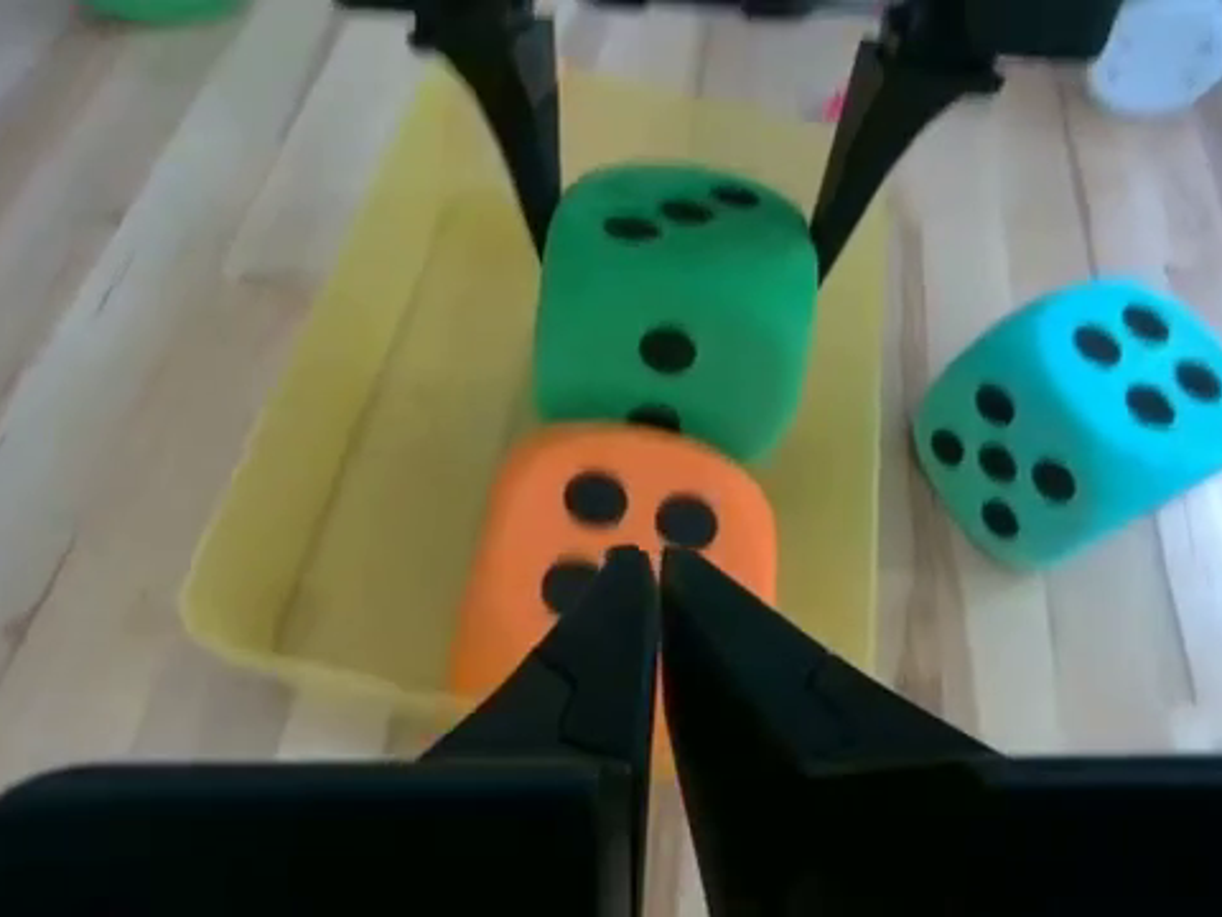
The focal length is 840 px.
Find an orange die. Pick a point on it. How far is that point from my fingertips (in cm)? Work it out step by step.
Where the fingertips would meet: pixel (667, 600), depth ≈ 10.9 cm
Orange die: pixel (607, 485), depth ≈ 22.7 cm
Ahead = object depth − fingertip depth = 22.7 − 10.9 = 11.8 cm
Right of the fingertips ≈ -0.5 cm
Down from the fingertips ≈ -1.1 cm
Total distance = √(ahead² + right² + down²) = √(11.8² + (-0.5)² + (-1.1)²) = 11.9 cm
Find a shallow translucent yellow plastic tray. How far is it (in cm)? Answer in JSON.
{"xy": [329, 571], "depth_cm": 28.9}
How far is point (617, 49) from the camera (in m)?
0.448
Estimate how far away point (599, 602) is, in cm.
8.8
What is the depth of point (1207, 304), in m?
0.416
